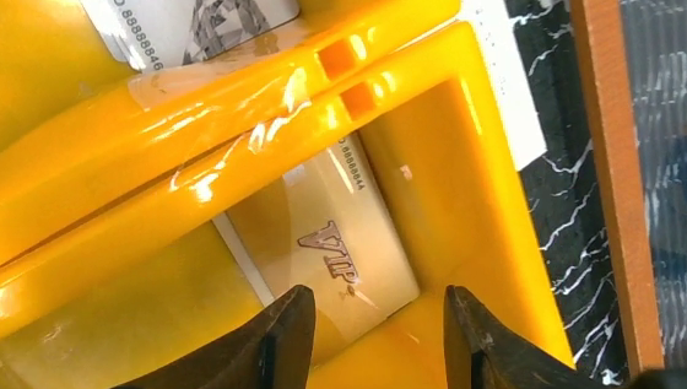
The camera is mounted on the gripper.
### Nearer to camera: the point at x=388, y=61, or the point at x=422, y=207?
The point at x=388, y=61

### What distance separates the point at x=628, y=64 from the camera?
Around 23.8 centimetres

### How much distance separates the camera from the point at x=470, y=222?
Around 15.4 centimetres

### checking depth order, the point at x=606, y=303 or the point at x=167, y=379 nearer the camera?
The point at x=167, y=379

